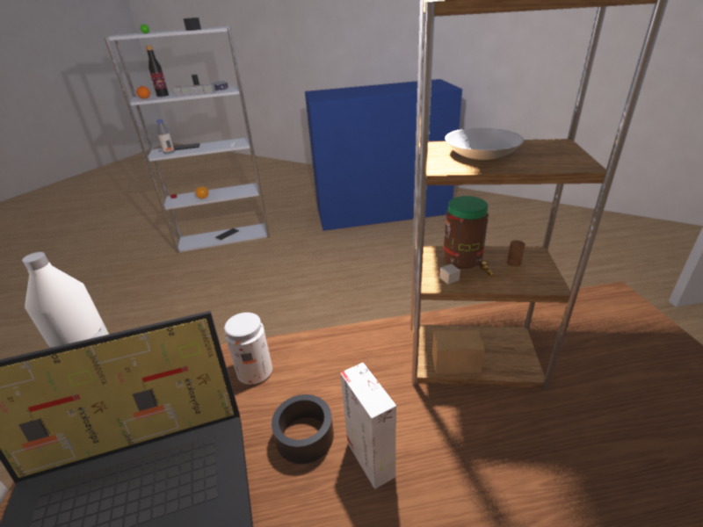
Does the jar at (248, 348) fall at a range of less than 2 m from the camera?
A. No B. Yes
B. Yes

What is the Euclidean distance between the box at (370, 424) and the cylinder at (516, 253)?
A. 0.837 m B. 0.381 m C. 0.174 m
B. 0.381 m

How do the cylinder at (516, 253) and the box at (370, 424) compare, which is closer to the camera?
A. the cylinder B. the box
B. the box

What is the distance between the camera and the surface at (18, 438)?
A. 0.629 m B. 0.266 m C. 0.409 m D. 0.968 m
A. 0.629 m

depth from camera for the surface at (388, 498)
A. 2.475 m B. 0.614 m C. 0.305 m D. 1.232 m
B. 0.614 m

